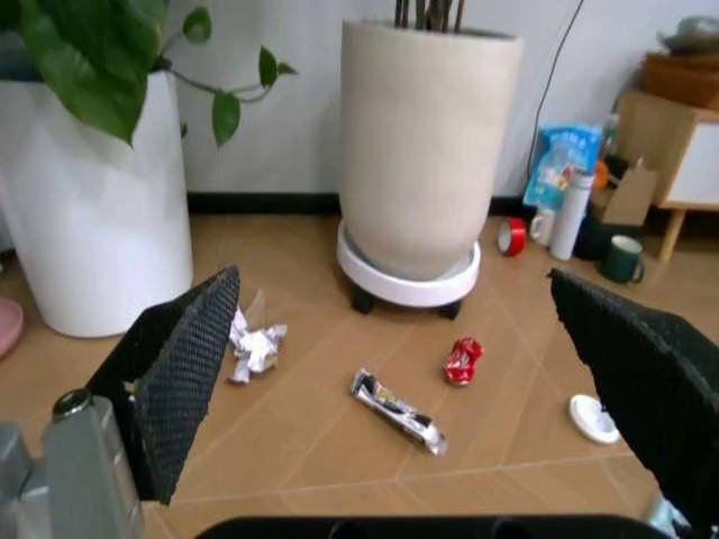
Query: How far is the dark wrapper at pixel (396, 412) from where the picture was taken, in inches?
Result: 27.2 inches
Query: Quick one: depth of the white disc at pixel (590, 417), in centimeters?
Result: 74.4 centimeters
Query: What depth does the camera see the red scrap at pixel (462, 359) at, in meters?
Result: 0.788 meters
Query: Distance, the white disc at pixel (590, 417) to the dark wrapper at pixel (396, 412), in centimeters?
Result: 41.1 centimeters
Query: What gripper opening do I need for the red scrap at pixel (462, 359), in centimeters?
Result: 5.8 centimeters
